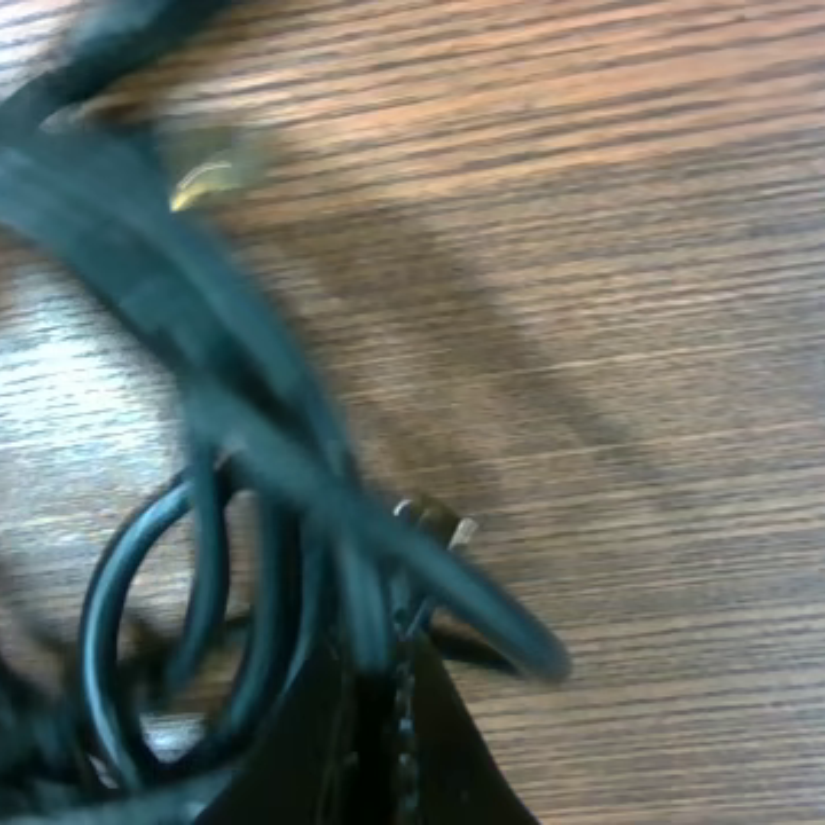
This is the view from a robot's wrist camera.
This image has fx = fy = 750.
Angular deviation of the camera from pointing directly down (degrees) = 10°
